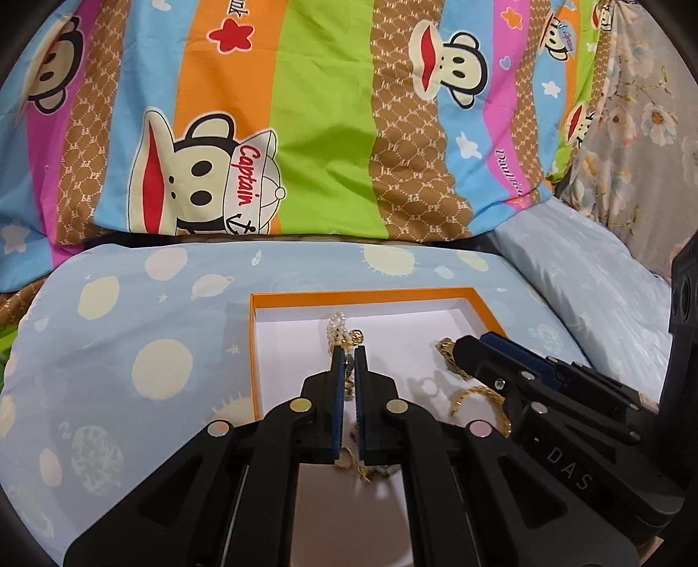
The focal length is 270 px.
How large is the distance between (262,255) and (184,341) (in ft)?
0.387

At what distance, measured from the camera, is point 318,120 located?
0.308 m

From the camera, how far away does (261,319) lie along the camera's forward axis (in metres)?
0.199

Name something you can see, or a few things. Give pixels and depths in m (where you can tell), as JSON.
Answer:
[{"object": "striped monkey-print quilt", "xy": [306, 122], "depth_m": 0.305}, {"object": "gold chain", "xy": [476, 397]}, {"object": "orange box", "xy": [258, 349]}, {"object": "planet-print sheet", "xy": [131, 349], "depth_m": 0.150}, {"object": "small gold earring", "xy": [349, 375]}, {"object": "pale blue pillow", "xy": [589, 288]}]

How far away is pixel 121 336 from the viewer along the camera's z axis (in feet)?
0.503

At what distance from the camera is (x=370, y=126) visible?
0.333 meters

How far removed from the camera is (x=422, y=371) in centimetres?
20.0

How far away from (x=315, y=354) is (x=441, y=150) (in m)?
0.387

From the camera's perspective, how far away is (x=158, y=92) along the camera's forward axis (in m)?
0.198

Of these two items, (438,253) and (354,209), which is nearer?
(438,253)

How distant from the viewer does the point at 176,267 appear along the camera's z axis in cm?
21.9

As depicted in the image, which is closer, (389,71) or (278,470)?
(278,470)

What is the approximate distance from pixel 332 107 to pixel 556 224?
55.8 centimetres

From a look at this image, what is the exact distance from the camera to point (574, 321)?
0.871ft

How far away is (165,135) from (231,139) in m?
0.090

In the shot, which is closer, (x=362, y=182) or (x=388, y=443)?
(x=388, y=443)

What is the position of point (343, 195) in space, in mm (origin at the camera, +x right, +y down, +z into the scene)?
(-8, -125, 366)

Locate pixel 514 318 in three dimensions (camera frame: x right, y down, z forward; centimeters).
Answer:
(19.8, 4.2, 27.6)
